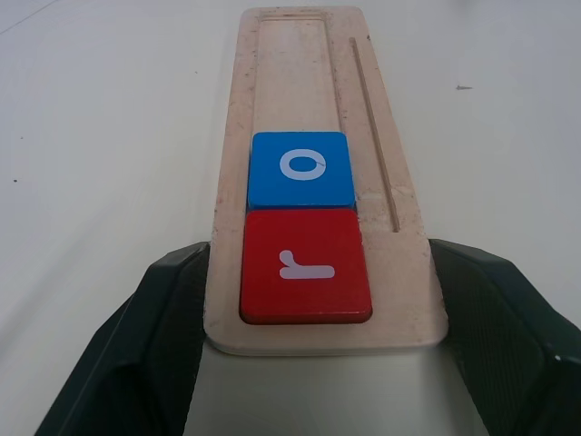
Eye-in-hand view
From the lens, the wooden tray at [318, 195] is about 0.10 m away.
From the lens, point [335, 375] is about 0.08 m away.
From the lens, point [404, 361] is about 0.08 m away.
From the lens, point [291, 388] is about 0.08 m away.
